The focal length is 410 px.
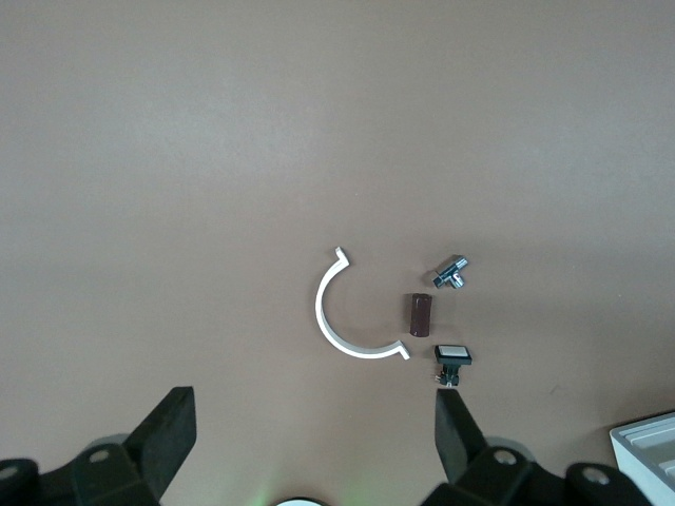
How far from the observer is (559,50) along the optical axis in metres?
0.556

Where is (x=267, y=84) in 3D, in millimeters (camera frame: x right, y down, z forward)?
(-104, -245, 578)

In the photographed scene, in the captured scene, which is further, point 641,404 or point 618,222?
point 641,404

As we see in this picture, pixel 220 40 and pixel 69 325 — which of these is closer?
pixel 220 40

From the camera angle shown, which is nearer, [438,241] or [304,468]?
[438,241]

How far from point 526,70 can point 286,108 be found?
1.113 feet

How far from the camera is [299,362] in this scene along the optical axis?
65.3 centimetres

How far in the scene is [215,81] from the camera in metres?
0.579

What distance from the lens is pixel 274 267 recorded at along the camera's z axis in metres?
0.626

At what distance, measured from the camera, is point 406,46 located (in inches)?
22.13

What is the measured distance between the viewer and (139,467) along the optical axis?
115mm

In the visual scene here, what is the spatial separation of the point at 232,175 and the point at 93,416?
475 millimetres

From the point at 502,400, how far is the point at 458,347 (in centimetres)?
12.2

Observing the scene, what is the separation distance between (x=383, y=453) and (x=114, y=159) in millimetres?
629

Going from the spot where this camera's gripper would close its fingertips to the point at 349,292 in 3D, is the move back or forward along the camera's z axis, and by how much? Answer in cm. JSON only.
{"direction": "forward", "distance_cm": 46.5}

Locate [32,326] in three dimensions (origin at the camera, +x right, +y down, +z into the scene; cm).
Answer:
(-50.2, 11.2, 65.8)

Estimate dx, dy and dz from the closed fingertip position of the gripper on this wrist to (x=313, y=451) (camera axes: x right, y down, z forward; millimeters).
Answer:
(-35, 263, 517)

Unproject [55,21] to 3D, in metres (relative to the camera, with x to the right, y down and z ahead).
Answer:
(-0.402, -0.333, 0.572)

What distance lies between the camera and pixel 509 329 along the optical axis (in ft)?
2.069

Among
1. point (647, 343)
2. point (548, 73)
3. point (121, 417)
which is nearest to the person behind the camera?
point (548, 73)

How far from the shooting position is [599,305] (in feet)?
2.031

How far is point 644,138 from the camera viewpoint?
573mm

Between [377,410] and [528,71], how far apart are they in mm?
556

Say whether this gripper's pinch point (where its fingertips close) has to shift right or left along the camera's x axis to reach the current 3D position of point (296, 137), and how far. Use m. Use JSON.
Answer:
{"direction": "left", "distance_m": 0.053}

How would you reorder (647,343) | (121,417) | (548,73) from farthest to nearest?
(121,417)
(647,343)
(548,73)

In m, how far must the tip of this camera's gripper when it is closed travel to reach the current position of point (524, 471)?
0.086

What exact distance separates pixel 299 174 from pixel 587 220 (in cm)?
43.0
